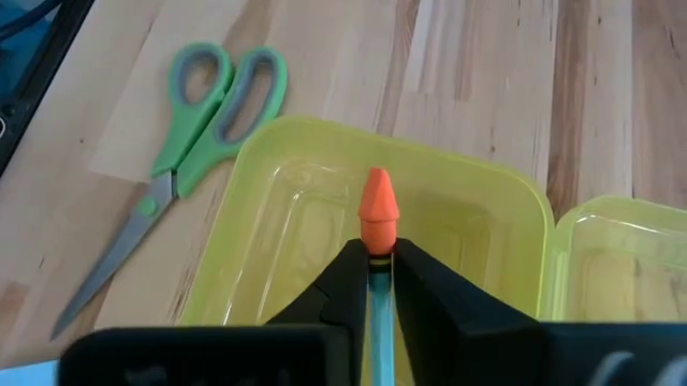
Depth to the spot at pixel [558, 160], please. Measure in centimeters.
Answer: 19.3
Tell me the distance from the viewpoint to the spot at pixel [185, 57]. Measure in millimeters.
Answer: 225
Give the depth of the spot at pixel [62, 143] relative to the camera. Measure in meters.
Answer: 0.213
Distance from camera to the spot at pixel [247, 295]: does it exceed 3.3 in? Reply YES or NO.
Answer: YES
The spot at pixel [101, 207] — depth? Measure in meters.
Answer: 0.199
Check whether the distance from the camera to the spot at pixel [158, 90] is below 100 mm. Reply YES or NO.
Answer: NO
